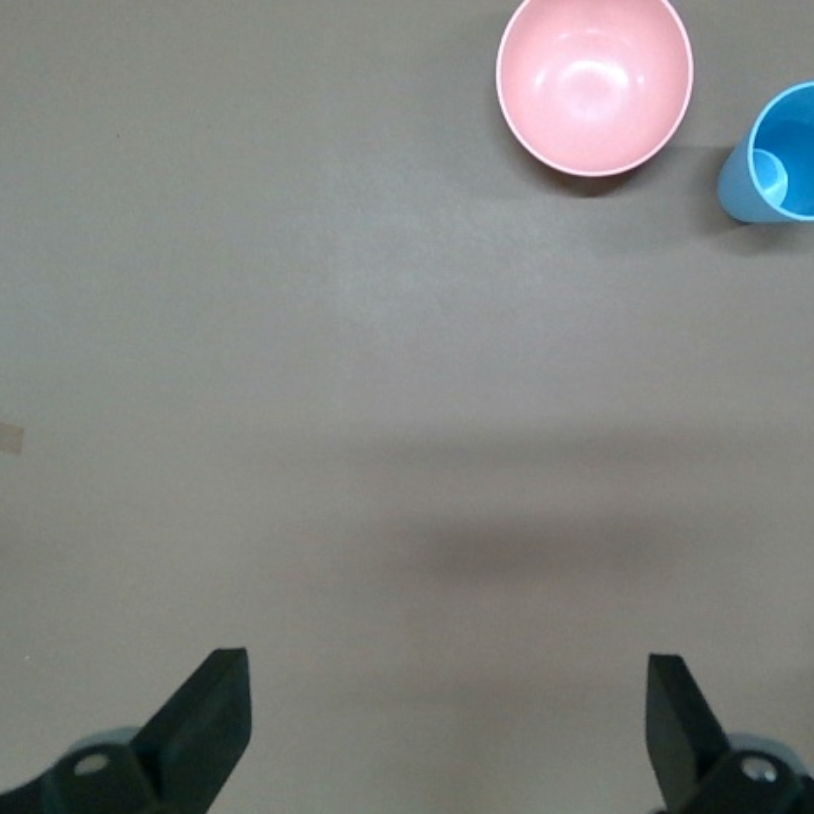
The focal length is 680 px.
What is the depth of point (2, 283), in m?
0.537
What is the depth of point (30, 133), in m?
0.520
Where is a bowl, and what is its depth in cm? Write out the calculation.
Location: (593, 74)
Opposite edges: (496, 88), (690, 88)
Apparent size = 690 − 496 = 194 px
Actual size ≈ 13.6 cm
Depth = focal length × actual size / apparent size = 680 × 13.6 / 194 = 47.7 cm
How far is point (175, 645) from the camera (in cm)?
58.1
